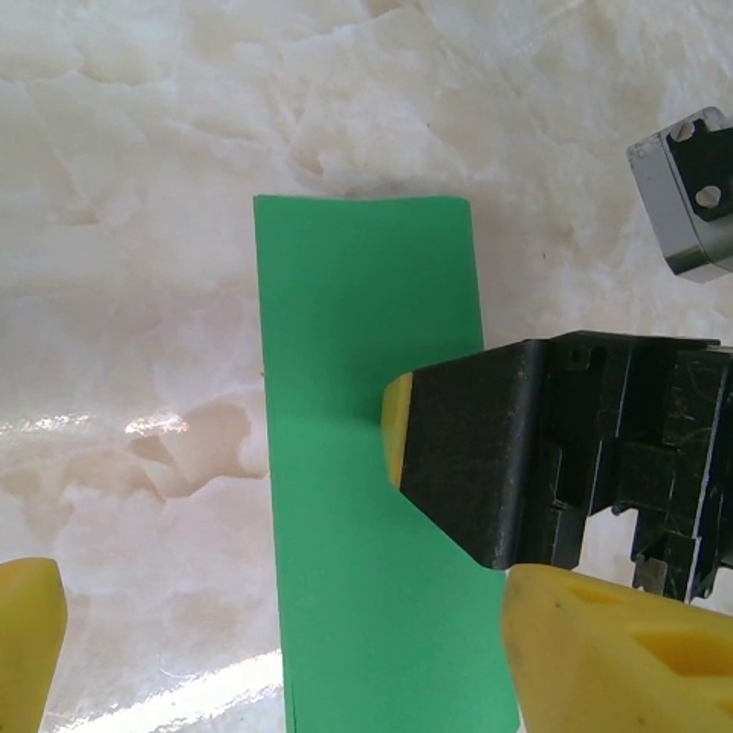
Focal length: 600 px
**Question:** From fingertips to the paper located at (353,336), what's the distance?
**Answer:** Approximately 0.139 m

